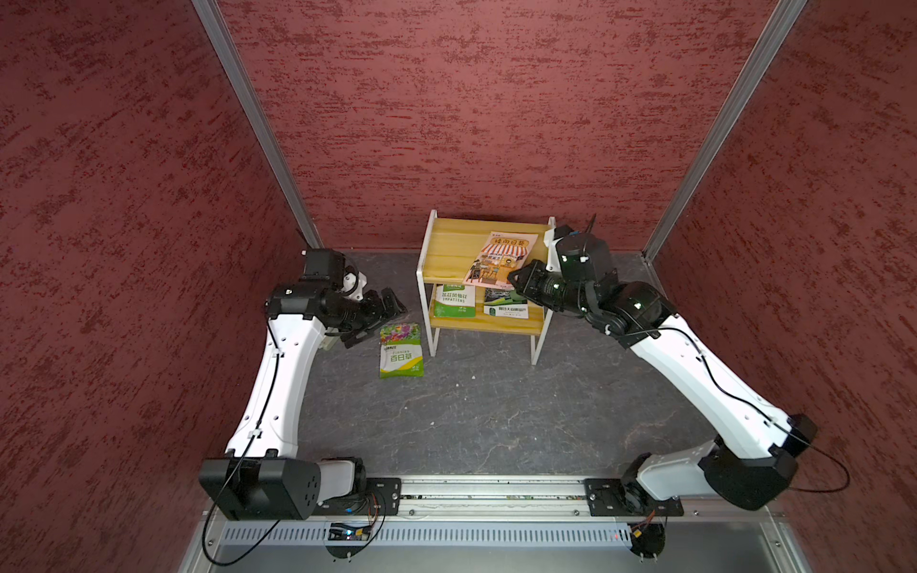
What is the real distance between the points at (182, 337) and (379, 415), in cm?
44.8
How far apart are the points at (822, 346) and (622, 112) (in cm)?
67.1
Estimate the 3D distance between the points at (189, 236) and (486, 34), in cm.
75.1
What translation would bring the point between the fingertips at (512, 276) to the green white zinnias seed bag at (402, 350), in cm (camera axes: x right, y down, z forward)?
-27.4, 20.2, 28.7
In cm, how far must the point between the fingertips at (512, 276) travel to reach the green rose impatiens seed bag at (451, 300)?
25.1
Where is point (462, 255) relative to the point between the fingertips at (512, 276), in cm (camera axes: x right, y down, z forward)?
-10.0, -4.8, 7.9
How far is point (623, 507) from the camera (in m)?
0.736
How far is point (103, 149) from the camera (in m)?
0.529
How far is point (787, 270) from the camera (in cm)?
73.6
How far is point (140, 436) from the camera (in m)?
0.590
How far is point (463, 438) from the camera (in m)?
0.837
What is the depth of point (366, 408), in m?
0.883
